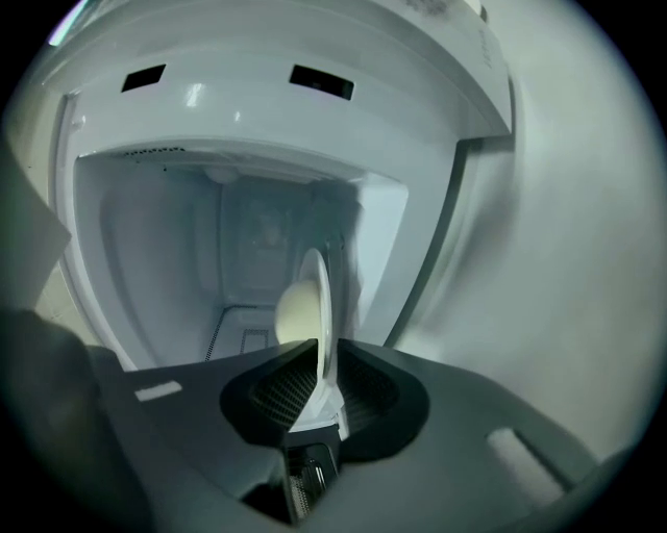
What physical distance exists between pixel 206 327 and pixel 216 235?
0.187 m

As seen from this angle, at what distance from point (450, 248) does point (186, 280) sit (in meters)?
0.337

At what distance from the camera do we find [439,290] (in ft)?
0.329

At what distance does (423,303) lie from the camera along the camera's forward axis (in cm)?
11.2

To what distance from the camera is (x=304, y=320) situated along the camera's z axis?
4.78 inches

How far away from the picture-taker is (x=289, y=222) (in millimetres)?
313

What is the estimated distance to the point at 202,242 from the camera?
0.795ft

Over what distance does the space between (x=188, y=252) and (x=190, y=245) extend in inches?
0.50

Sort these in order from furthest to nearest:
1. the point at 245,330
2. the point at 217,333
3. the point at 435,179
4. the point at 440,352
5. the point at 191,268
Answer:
the point at 245,330 → the point at 217,333 → the point at 191,268 → the point at 440,352 → the point at 435,179

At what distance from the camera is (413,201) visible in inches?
2.83

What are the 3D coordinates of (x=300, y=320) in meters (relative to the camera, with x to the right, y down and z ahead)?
(-0.025, 0.047, 0.123)

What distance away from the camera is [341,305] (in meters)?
0.124

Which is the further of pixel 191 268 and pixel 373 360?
pixel 191 268

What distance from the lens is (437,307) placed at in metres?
0.100

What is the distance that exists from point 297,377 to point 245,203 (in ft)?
1.037

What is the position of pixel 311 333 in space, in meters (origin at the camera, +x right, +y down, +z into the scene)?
(-0.016, 0.056, 0.118)

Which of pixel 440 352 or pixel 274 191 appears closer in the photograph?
pixel 440 352

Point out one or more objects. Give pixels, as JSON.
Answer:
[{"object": "white plate", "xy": [324, 301]}]
